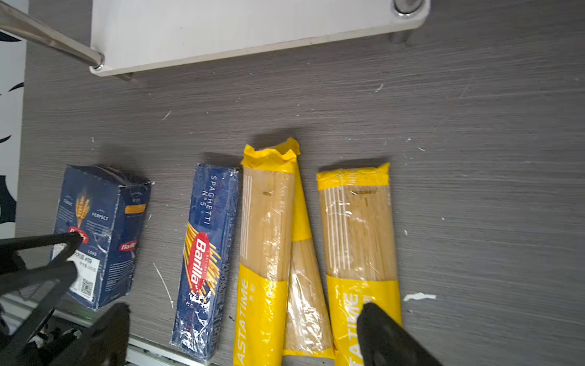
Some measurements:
Measured from the camera, the surface at 485,274 is 34 cm away.
The camera is separated from the surface at 163,298 by 44 cm.
As the crow flies, the surface at 532,352 to the surface at 485,274 is 8 cm.
The surface at 243,183 lies at a distance from the surface at 488,28 of about 34 cm.
The estimated distance from the surface at 90,201 to the surface at 458,211 is 51 cm.
From the lens, the surface at 243,183 is about 36 cm away.
In this image, the depth of the surface at 488,28 is roughly 34 cm.
The surface at 532,352 sits 34 cm from the camera.
